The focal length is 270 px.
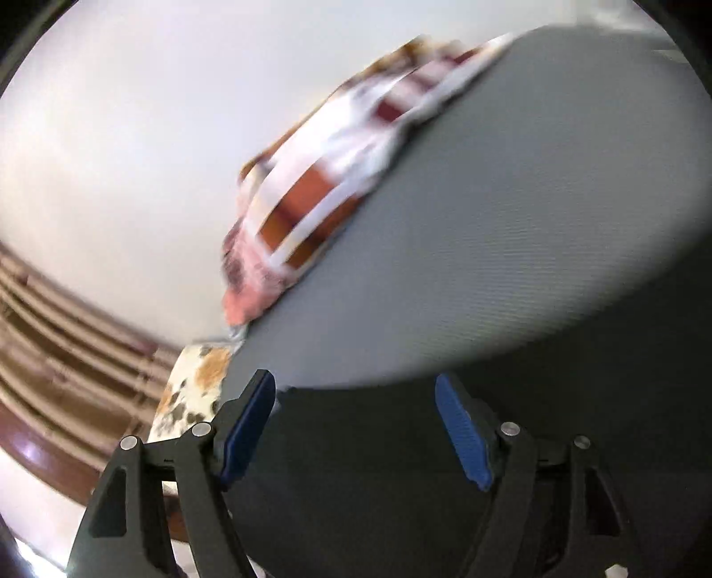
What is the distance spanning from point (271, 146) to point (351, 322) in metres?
0.416

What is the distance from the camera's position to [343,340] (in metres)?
0.283

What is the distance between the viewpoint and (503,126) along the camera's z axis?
7.52 inches

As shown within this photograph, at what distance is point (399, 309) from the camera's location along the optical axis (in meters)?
0.227

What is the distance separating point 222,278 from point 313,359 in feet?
1.922

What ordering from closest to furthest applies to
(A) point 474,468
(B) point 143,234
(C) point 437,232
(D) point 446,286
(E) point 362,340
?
1. (A) point 474,468
2. (D) point 446,286
3. (C) point 437,232
4. (E) point 362,340
5. (B) point 143,234

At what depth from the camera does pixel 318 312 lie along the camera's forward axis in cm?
36.8

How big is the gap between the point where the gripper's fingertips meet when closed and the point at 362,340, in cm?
12.5

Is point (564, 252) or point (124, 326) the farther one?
point (124, 326)

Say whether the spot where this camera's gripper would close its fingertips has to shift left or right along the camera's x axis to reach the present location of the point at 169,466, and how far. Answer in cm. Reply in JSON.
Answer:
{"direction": "left", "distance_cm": 5.3}

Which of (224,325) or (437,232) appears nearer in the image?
(437,232)

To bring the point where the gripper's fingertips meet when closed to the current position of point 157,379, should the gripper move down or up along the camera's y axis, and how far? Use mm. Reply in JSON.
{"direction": "down", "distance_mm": 328}

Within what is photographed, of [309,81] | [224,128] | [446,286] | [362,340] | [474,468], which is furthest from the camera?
[224,128]

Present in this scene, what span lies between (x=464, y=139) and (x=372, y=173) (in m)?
0.151

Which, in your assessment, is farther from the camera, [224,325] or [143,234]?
[224,325]

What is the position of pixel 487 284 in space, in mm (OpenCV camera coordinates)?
(84, -11, 159)

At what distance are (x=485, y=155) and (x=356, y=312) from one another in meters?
0.203

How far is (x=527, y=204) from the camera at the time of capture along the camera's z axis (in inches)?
5.90

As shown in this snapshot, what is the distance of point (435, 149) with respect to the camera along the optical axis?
278 mm

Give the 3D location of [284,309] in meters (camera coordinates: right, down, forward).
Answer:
(-0.136, 0.015, 0.519)

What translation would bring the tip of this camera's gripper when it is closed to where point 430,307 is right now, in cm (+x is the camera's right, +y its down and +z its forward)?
(5.5, -3.3, 6.7)

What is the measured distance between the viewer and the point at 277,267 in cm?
45.9

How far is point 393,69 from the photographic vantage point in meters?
0.337

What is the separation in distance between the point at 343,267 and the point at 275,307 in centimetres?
28.1

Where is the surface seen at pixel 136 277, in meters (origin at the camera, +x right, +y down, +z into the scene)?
(-0.798, -0.088, 0.765)

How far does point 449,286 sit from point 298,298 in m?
0.328

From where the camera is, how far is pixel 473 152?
21.8cm
